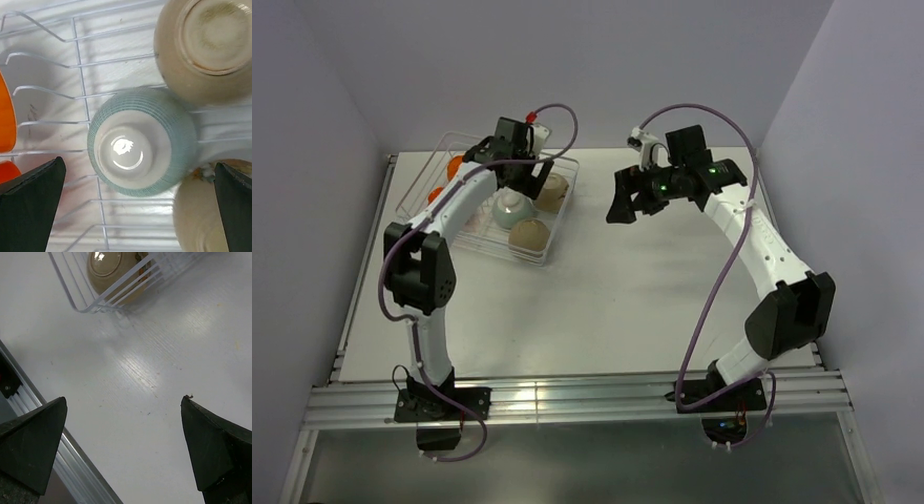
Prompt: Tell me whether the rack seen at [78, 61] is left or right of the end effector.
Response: Left

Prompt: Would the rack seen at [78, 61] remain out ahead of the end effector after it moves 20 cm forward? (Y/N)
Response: N

